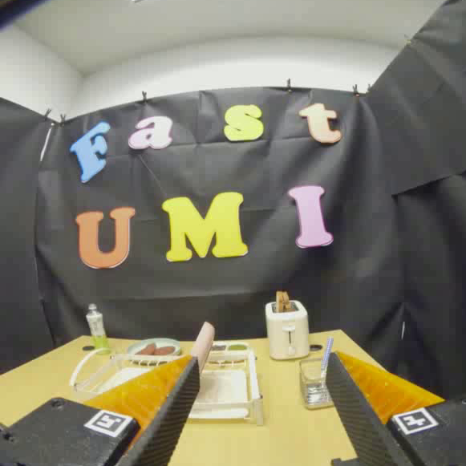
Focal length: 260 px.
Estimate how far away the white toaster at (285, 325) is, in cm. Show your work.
Actual span ~ 12.1 cm
Opposite edges: (266, 327), (308, 323)
Apparent span = sqrt((308 - 266)**2 + (327 - 323)**2) = 42 px
Depth = focal length * actual span / apparent span = 260 * 12.1 / 42 = 74.9 cm
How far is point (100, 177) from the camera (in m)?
1.000
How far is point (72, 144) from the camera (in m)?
0.974
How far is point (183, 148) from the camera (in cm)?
105.7
